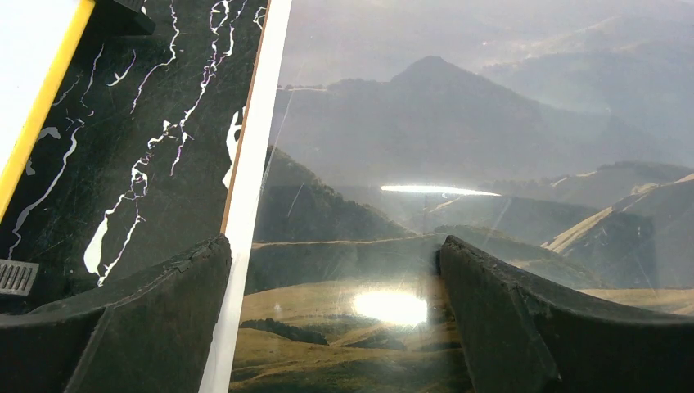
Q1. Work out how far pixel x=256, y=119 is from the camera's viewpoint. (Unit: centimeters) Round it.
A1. 18

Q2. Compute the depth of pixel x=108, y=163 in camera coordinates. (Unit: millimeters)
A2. 181

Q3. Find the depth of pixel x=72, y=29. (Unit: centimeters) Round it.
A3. 18

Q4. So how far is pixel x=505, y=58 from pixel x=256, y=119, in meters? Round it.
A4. 0.14

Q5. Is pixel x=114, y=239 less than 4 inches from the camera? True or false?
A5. False

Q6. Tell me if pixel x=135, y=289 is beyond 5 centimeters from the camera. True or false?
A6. True

